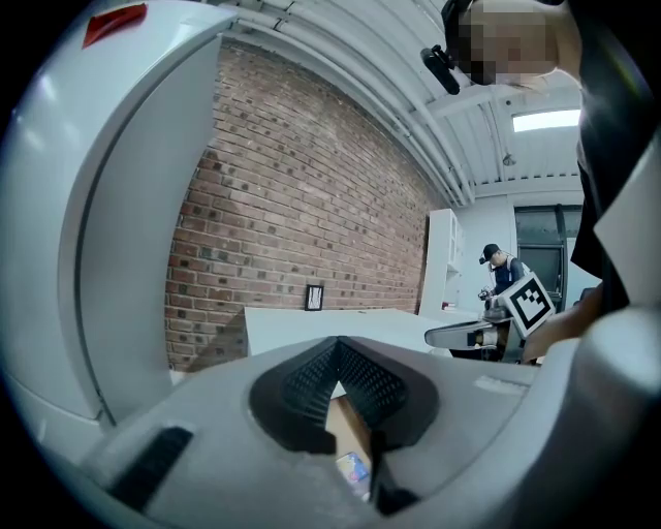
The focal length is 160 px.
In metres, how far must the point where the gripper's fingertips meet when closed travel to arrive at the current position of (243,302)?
0.76

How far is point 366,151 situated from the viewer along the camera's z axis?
1.14 metres

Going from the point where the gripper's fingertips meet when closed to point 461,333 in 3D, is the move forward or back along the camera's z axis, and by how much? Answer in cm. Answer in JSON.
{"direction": "forward", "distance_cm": 6.5}

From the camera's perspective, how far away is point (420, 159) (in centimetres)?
167.5

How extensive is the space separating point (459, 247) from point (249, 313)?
243.4 cm

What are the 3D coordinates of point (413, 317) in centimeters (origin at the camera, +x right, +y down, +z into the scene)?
(60.9, 44.2, 110.7)

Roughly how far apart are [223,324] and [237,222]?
502 mm

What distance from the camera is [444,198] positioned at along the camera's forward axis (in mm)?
2310

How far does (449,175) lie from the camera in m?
1.71

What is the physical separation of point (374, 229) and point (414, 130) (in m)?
1.22

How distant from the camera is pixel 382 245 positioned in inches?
50.28

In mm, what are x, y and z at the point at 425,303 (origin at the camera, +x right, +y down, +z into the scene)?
(1009, 475, 1592)

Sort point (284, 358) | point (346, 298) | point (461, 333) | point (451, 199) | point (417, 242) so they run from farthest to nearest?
1. point (451, 199)
2. point (417, 242)
3. point (346, 298)
4. point (461, 333)
5. point (284, 358)

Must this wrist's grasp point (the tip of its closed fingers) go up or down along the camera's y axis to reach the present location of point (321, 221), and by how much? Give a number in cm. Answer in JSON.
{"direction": "up", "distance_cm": 29.7}

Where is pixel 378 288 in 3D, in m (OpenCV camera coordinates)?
(0.359, 0.231, 1.270)

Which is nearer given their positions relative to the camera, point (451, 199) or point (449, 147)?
point (449, 147)

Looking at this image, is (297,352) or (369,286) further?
(369,286)

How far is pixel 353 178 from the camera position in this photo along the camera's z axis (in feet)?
3.50

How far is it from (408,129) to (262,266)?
1906 mm

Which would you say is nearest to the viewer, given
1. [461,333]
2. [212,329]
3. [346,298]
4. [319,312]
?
[461,333]

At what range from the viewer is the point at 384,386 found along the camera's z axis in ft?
0.20

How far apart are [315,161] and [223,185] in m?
0.56

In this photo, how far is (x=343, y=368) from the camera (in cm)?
9.7

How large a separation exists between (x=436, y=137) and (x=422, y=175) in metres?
0.54

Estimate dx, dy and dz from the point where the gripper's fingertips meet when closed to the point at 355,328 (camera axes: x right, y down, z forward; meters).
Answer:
(0.091, 0.276, 0.618)

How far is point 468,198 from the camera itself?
2.10 metres

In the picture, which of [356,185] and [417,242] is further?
[417,242]
